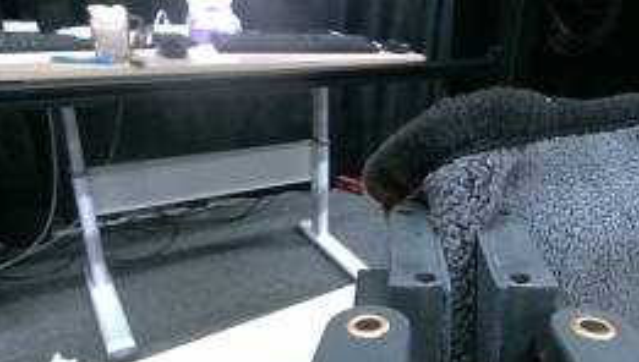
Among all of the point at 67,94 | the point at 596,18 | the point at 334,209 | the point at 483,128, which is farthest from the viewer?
the point at 334,209

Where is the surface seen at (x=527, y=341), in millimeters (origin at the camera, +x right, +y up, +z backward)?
(31, -24, -74)

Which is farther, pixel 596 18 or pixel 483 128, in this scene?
pixel 596 18

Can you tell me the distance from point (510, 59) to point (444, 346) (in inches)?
57.69

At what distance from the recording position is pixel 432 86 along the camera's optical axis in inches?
97.34

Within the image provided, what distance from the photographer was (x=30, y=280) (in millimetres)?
1753

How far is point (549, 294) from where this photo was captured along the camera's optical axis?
0.074m

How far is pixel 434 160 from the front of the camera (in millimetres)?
100

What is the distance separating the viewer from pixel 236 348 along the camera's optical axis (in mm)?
515

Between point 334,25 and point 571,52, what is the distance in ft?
3.449

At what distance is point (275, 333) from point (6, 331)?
50.72 inches

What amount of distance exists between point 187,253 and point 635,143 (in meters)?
1.846

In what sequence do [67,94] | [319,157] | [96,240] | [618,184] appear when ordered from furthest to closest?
[319,157] > [96,240] > [67,94] > [618,184]

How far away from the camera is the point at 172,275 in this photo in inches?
69.50

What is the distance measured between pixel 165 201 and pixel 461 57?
98.9cm

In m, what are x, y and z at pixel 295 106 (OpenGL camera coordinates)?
(-0.089, 0.298, -2.203)

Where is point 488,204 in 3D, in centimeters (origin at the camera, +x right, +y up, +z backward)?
(3.1, -0.4, -9.5)

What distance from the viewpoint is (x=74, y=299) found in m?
1.651

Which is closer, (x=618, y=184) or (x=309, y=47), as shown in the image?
(x=618, y=184)

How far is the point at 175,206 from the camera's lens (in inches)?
84.10

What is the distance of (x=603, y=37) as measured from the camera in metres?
1.286

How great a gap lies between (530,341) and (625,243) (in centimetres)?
6.7

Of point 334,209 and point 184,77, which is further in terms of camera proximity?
point 334,209
